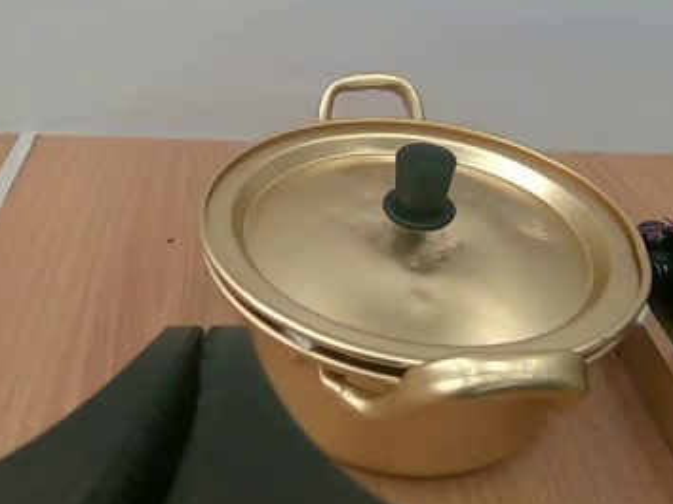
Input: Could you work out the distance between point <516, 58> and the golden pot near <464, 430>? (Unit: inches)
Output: My estimate is 11.5 in.
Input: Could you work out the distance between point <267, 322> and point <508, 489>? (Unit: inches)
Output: My estimate is 4.5 in.
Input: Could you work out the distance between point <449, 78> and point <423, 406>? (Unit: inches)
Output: My estimate is 12.2 in.
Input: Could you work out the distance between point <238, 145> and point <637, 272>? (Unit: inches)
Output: My estimate is 11.1 in.
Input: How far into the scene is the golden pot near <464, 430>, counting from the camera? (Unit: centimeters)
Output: Approximately 25.3 cm.
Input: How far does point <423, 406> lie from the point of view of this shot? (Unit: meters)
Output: 0.209 m from the camera.
